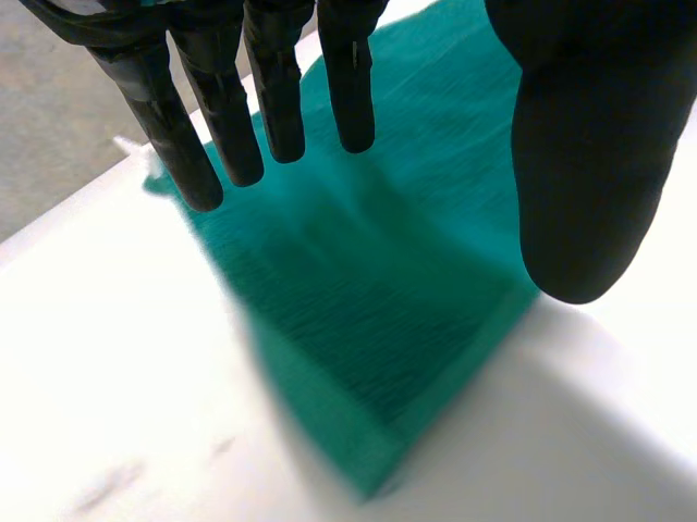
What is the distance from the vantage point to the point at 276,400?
0.152 meters

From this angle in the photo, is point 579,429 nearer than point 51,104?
Yes

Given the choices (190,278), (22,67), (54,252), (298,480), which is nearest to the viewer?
(298,480)

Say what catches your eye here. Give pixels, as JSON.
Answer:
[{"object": "towel", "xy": [381, 294]}]

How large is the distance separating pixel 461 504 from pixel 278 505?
0.174ft

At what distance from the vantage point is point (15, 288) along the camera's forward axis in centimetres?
38.4

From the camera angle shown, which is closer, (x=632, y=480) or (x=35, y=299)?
(x=632, y=480)

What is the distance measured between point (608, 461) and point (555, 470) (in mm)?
12

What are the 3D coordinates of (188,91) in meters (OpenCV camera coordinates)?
(-0.234, -0.252, 0.619)

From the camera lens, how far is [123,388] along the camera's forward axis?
0.197m

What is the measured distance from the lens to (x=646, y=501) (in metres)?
0.095

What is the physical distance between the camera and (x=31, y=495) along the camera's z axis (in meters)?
0.172

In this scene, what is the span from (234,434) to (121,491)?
0.157 feet

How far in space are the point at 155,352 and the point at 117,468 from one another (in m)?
0.057

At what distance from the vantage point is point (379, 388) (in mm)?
138

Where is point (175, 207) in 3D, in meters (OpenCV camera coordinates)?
(-0.138, -0.046, 0.340)

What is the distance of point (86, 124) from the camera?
1.919 feet

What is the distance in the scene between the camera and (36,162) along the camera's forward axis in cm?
57.6
